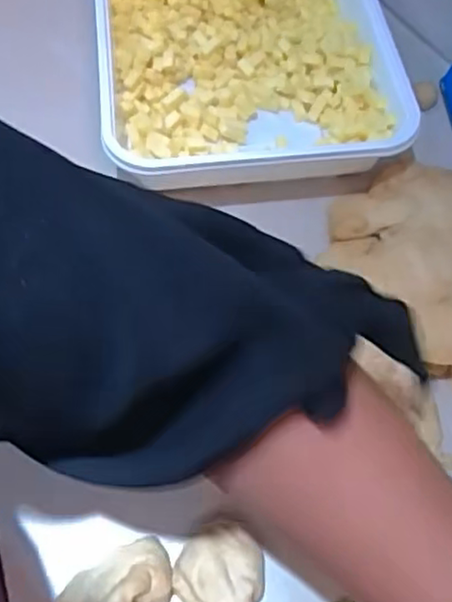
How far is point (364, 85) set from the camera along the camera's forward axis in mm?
509

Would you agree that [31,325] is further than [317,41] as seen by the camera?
No

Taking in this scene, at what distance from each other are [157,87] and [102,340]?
36.3 cm

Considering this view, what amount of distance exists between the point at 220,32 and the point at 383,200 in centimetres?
20.9

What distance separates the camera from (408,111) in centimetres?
47.6

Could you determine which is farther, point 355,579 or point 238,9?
point 238,9

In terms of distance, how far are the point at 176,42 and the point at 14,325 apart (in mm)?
393

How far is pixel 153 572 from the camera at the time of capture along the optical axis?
14.15 inches

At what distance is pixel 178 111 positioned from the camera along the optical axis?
1.681ft

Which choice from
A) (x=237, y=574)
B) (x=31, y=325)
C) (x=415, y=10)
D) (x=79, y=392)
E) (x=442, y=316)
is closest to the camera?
(x=31, y=325)

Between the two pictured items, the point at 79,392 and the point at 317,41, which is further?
the point at 317,41

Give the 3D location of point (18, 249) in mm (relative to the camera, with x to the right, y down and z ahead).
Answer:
(-64, -16, 202)

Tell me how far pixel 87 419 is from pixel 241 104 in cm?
35.2

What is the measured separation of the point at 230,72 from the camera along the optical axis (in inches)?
21.40

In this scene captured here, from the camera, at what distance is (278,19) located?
1.841 ft

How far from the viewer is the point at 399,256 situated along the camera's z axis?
0.44 metres

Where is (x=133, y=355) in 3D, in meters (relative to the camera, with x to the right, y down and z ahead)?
(-0.031, 0.018, 0.225)

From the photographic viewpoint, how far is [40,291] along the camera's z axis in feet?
0.68

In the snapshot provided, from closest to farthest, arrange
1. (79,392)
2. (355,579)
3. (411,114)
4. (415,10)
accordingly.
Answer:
1. (79,392)
2. (355,579)
3. (411,114)
4. (415,10)

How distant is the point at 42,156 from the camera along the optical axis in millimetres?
217

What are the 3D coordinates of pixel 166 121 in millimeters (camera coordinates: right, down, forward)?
(-47, -142, 509)

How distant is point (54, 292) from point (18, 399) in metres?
0.05

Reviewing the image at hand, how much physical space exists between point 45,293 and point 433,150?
44.1 centimetres
